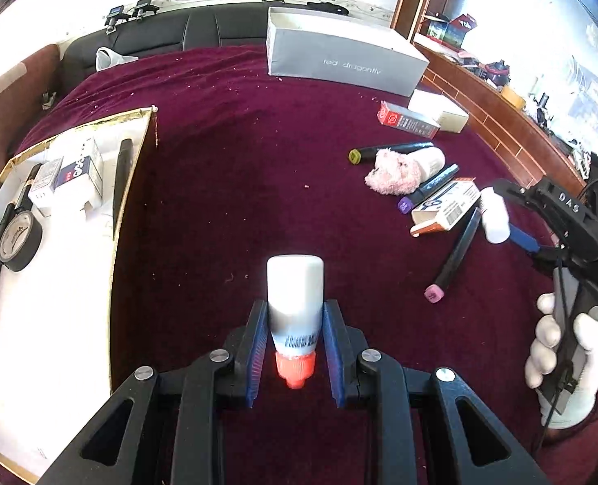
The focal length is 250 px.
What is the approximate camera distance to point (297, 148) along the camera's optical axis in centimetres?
24.6

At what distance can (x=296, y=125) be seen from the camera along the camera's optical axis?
0.273 m

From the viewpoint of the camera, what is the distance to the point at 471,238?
204 millimetres

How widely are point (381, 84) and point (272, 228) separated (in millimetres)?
399

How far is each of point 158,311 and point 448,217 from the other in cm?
24.4

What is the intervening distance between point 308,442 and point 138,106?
423 mm

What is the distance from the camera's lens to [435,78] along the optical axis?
0.921m

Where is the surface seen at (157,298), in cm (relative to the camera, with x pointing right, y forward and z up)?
(-9.1, 14.0, -3.6)

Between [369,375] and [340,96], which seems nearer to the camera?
[369,375]

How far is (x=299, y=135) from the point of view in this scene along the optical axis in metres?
0.261

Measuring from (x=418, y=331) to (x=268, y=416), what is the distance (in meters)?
0.114

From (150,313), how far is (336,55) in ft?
1.443

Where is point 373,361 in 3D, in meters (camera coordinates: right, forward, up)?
(0.025, 0.075, -0.040)

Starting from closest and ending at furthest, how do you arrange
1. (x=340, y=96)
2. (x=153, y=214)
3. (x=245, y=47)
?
(x=153, y=214) < (x=340, y=96) < (x=245, y=47)

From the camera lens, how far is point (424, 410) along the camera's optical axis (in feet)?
0.204

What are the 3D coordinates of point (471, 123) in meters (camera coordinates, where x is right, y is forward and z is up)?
(0.747, 0.803, 0.515)

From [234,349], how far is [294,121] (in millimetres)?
269

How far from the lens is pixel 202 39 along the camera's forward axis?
91.1 cm

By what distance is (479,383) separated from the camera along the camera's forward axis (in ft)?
0.441

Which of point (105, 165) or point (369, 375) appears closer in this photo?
point (369, 375)

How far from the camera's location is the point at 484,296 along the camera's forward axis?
0.181 meters

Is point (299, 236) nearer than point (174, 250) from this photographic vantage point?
No

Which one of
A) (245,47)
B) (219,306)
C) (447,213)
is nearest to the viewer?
(219,306)
